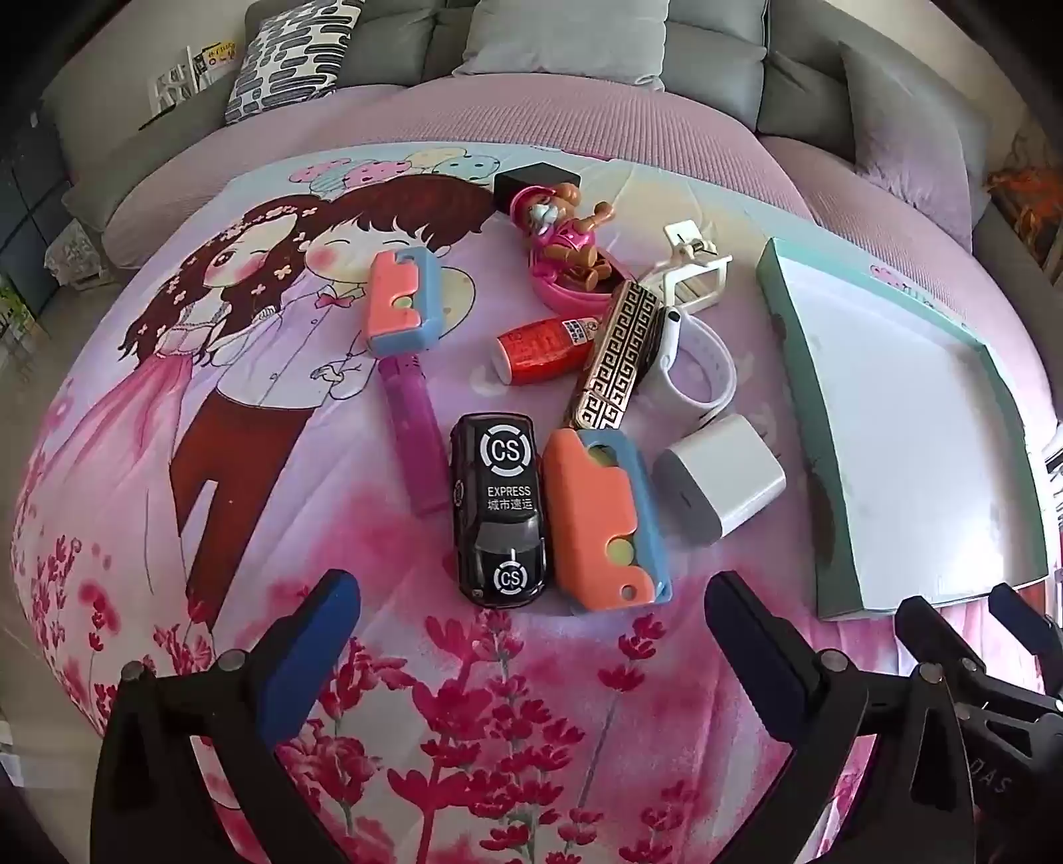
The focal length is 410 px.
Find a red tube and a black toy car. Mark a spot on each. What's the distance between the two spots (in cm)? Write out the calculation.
Red tube: pixel (542, 346), depth: about 17.7 cm
Black toy car: pixel (499, 512), depth: about 13.2 cm
Offset in the image plane: about 6.9 cm
Depth offset = 17.7 - 13.2 = 4.5 cm
Straight-line distance = sqrt(offset in the image plane^2 + depth offset^2) = sqrt(6.9^2 + 4.5^2) = 8.2 cm
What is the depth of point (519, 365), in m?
0.17
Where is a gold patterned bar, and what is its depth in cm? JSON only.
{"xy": [614, 355], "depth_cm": 16.9}
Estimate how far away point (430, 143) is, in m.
0.33
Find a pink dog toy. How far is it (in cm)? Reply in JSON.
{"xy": [565, 240], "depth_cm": 19.3}
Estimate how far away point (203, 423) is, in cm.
17.1
